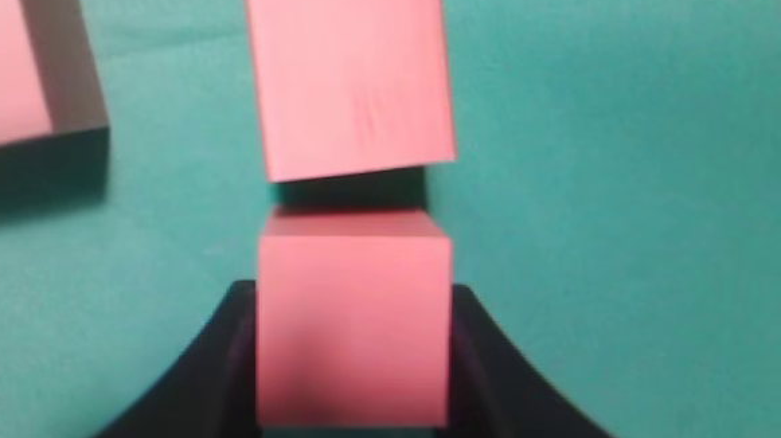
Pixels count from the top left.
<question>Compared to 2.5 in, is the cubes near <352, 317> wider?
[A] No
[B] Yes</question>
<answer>A</answer>
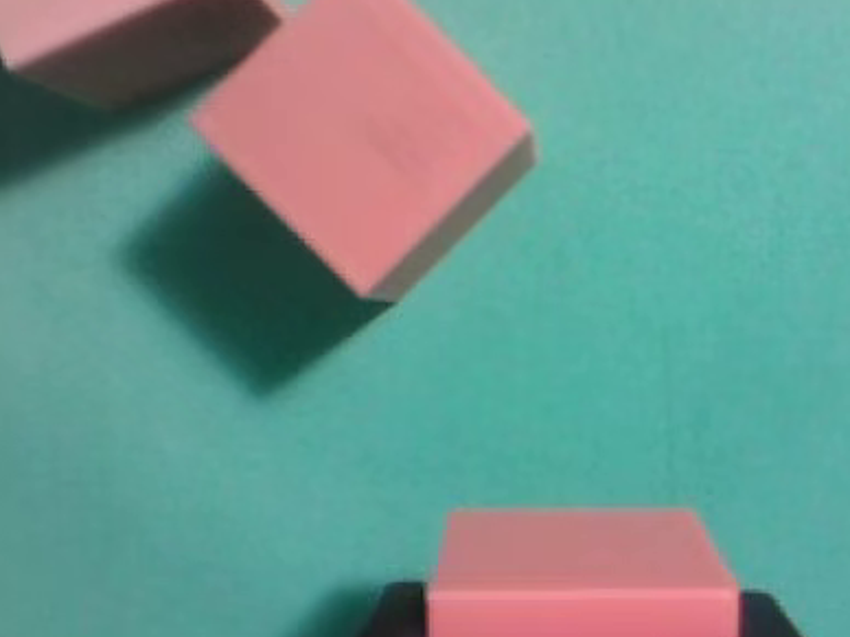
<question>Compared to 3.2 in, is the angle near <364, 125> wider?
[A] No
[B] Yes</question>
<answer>A</answer>
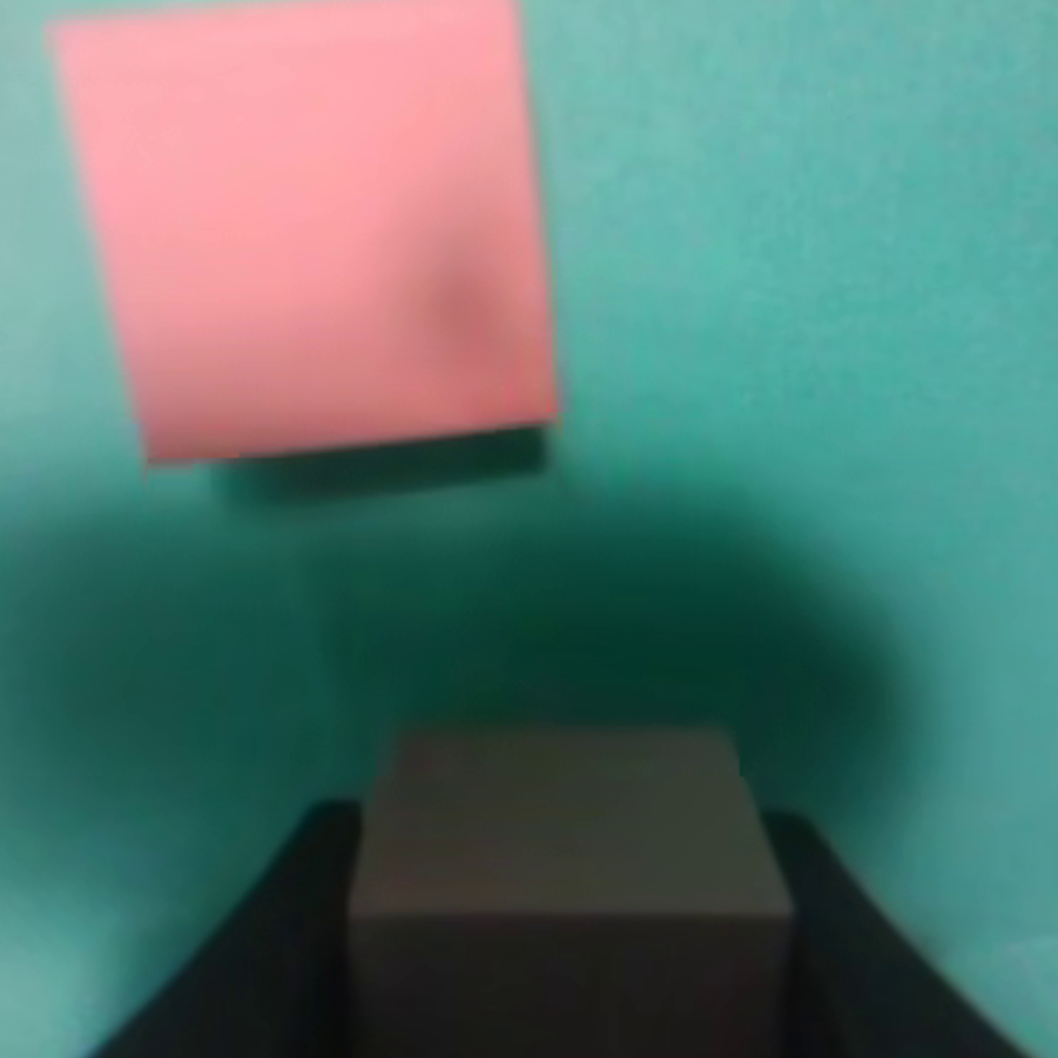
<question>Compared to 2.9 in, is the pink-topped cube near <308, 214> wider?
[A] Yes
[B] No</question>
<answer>B</answer>
